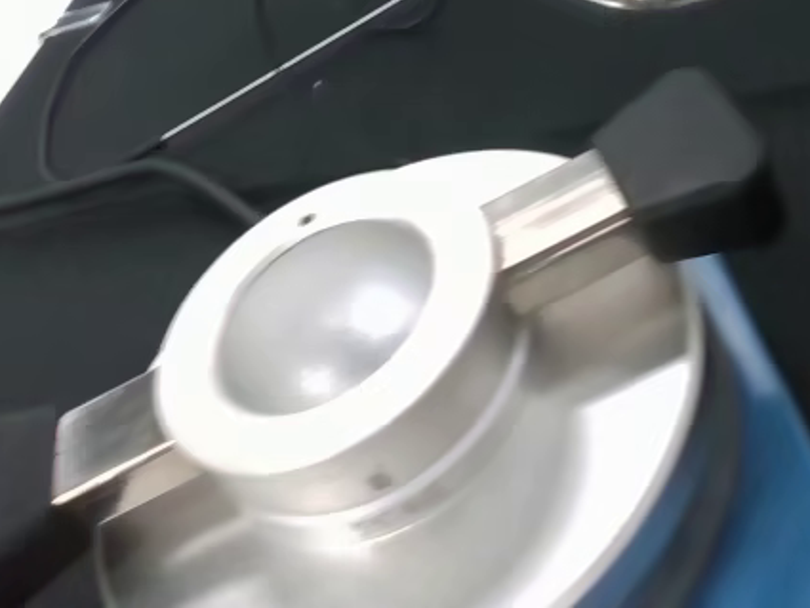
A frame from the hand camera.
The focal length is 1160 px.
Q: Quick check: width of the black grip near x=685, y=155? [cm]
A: 2.8 cm
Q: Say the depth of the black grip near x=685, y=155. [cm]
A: 23.2 cm
